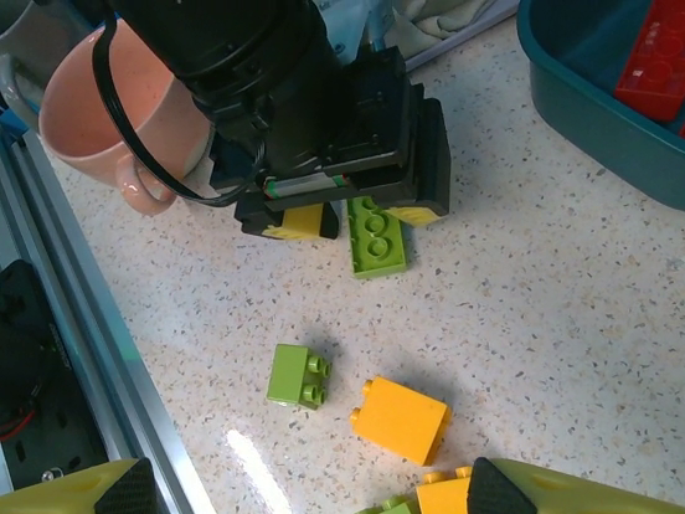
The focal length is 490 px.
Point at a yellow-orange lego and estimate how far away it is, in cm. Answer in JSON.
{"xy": [397, 419], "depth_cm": 23.7}
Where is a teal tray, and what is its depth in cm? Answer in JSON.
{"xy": [577, 44], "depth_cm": 29.3}
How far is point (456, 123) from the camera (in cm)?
31.3
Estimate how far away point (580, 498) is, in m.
0.071
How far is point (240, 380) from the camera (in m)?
0.309
